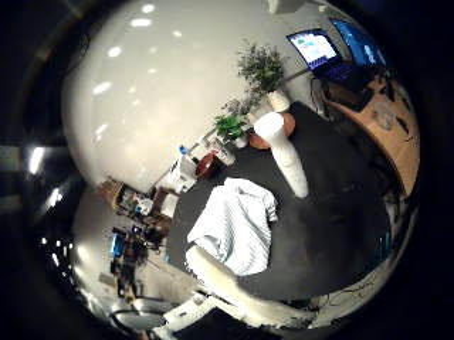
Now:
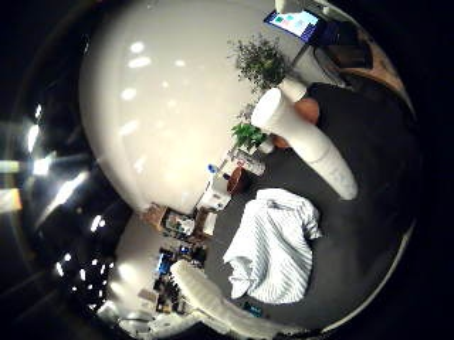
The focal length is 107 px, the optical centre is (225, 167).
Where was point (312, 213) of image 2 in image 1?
[273, 201]
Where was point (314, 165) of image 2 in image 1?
[283, 168]
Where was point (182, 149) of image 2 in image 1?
[153, 123]
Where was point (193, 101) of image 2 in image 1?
[182, 78]
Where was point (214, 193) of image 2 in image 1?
[181, 175]
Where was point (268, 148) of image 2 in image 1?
[242, 143]
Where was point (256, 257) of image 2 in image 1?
[224, 234]
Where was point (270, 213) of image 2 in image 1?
[239, 197]
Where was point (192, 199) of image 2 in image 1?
[151, 177]
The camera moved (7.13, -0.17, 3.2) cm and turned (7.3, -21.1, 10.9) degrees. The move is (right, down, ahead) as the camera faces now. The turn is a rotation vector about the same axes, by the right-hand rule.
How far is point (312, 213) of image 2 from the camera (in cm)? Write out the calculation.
Same point in image 1: (273, 201)
Lens distortion: too large to triangulate
Depth ≈ 17.2 cm
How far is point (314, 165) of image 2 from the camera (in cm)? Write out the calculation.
Same point in image 1: (283, 168)
Lens distortion: too large to triangulate
Depth ≈ 13.1 cm
